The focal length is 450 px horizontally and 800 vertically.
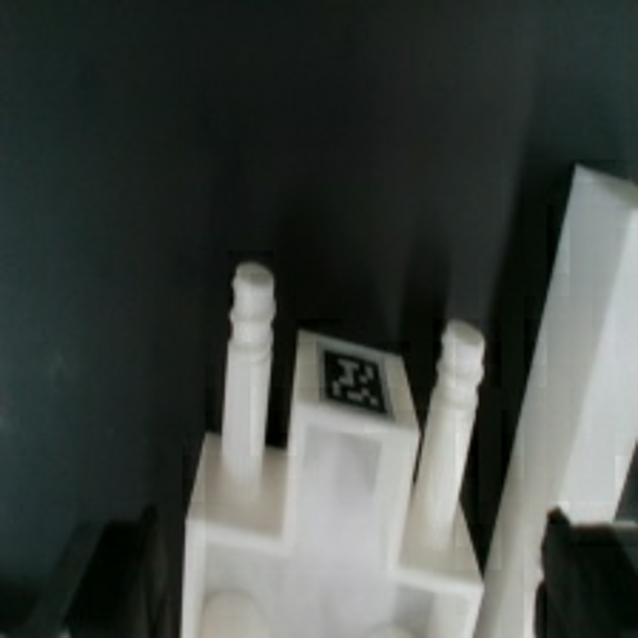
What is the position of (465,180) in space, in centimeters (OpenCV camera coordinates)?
(4.8, -2.5, 15.3)

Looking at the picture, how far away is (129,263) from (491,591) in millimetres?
155

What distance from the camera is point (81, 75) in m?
0.14

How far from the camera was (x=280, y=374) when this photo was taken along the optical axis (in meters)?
0.17

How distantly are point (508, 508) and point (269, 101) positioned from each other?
12.4 cm

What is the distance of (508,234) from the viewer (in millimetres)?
158

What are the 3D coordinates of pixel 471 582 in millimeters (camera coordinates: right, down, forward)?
(51, 52, 155)

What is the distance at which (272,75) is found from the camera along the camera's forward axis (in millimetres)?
143

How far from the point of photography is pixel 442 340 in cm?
15.2

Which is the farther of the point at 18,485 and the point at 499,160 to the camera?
the point at 18,485

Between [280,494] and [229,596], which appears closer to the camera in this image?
[280,494]

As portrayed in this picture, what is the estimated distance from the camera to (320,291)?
16.1 cm

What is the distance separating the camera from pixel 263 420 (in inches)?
5.96

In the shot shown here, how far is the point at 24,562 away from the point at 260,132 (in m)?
0.14

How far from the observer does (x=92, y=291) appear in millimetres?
157
